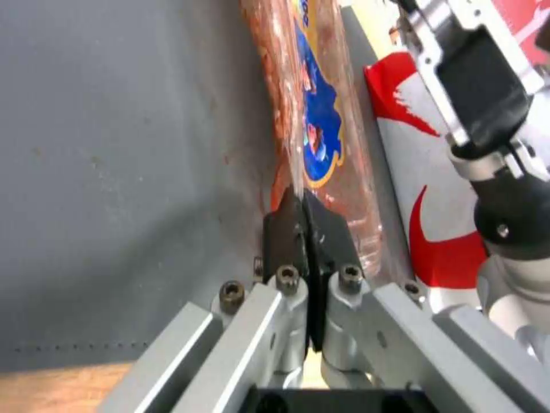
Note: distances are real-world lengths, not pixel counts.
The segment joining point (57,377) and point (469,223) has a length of 0.362 meters.
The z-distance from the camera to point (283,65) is 0.153 meters.
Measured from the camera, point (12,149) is 0.078 meters away.
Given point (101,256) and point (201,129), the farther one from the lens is point (201,129).
